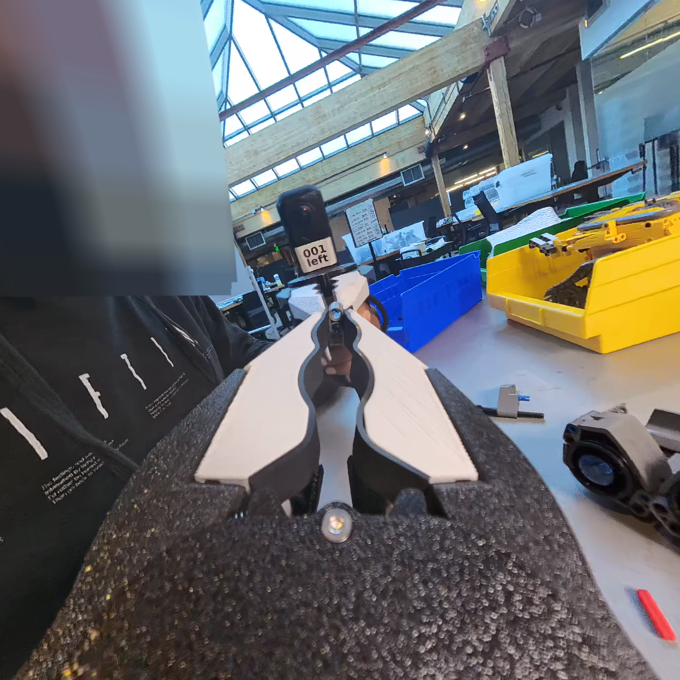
Order the spot at pixel 215,407 and the spot at pixel 434,4 by distance to the camera: which is closest?
The spot at pixel 215,407.
Order the spot at pixel 335,29 and the spot at pixel 634,500 by distance to the camera: which is closest?
The spot at pixel 634,500.
Order the spot at pixel 651,631 and the spot at pixel 456,304 by distance to the camera: which is closest?
The spot at pixel 651,631.
Where along the depth axis is the spot at pixel 399,396, counting from the camera, in inches?
Approximately 3.3 in.
what's the real distance the spot at pixel 215,407 to the spot at pixel 399,396
Give it in inches.
Approximately 2.1 in.
